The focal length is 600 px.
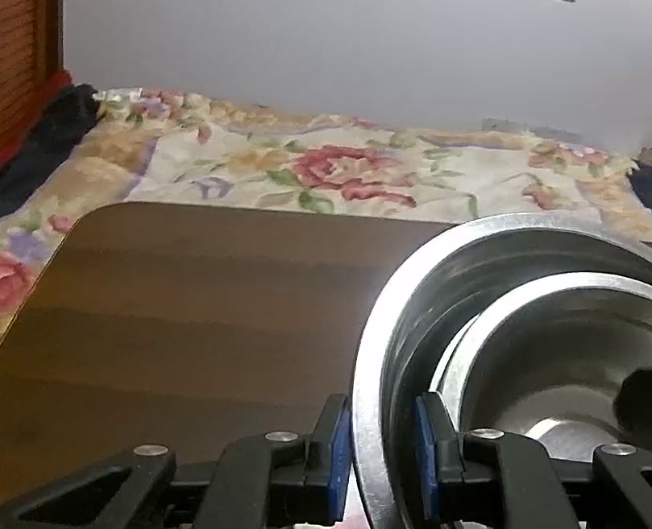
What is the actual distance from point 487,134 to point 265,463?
156.6 cm

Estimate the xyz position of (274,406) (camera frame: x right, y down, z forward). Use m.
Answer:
(-0.029, 0.077, 0.320)

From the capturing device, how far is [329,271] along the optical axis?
0.440m

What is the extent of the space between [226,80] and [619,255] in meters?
2.201

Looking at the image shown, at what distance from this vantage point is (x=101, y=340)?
1.150 ft

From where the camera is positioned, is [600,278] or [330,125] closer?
[600,278]

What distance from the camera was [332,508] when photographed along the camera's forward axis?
101 millimetres

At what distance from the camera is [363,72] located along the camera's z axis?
7.241 feet

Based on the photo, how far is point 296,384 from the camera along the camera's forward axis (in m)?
0.336

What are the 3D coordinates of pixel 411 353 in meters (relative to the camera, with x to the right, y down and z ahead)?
(0.025, 0.027, 0.177)

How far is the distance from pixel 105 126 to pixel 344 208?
0.580m

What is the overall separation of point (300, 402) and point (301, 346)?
1.88 inches

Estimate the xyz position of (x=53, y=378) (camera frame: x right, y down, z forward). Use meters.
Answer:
(-0.159, 0.065, 0.319)

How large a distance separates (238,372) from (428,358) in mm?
183

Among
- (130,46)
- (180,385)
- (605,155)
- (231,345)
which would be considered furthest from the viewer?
(130,46)

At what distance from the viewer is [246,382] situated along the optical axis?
1.094 ft

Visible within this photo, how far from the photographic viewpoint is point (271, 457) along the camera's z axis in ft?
0.328

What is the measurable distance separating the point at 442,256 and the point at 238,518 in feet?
0.412

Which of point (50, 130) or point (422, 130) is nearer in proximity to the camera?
point (50, 130)

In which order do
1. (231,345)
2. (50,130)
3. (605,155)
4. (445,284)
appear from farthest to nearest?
1. (605,155)
2. (50,130)
3. (231,345)
4. (445,284)

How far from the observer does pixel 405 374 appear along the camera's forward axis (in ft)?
0.565

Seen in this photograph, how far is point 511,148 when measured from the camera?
1.511 metres

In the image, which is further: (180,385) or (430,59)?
(430,59)
